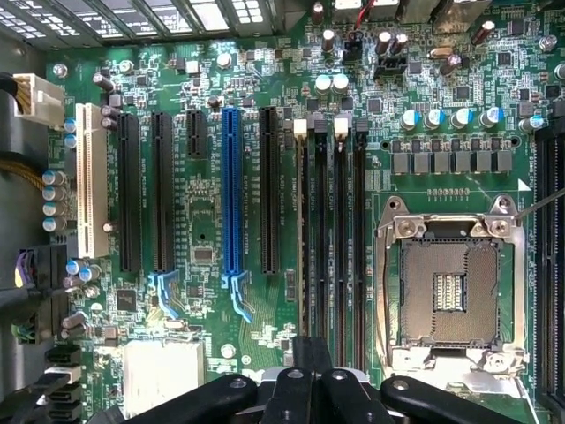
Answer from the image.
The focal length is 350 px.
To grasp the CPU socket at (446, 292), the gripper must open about 3.1 in.
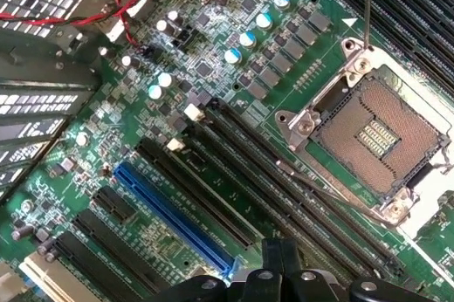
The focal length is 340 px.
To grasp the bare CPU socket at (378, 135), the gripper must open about 2.3 in.
